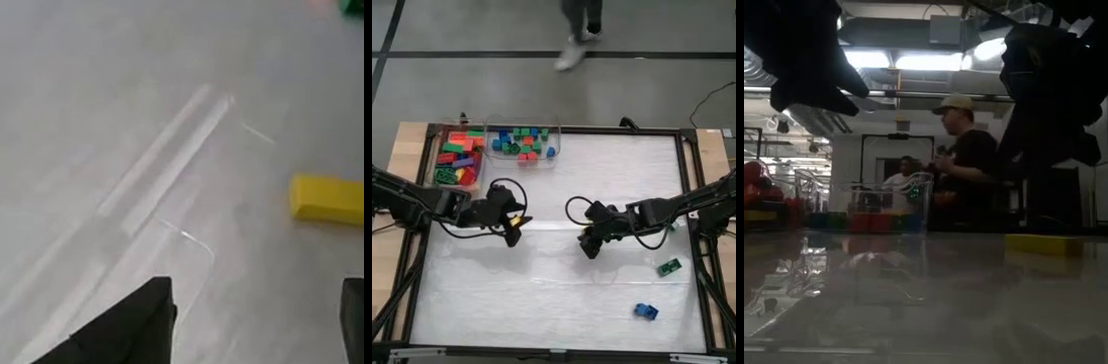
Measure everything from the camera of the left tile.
The long yellow block seen at [347, 200] is how far from the spot at pixel [280, 162]?

Roughly 57 millimetres.

The spot at pixel [140, 22] is how far from the spot at pixel [357, 263]?

Roughly 260 millimetres.

The spot at pixel [42, 162] is how far from the spot at pixel [128, 179]?

Roughly 54 millimetres.

The spot at pixel [280, 180] is how far from the spot at pixel [91, 288]?

Roughly 150 millimetres.

Please tell me the depth of the long yellow block seen at [347, 200] as seen from the camera.

Roughly 320 millimetres.

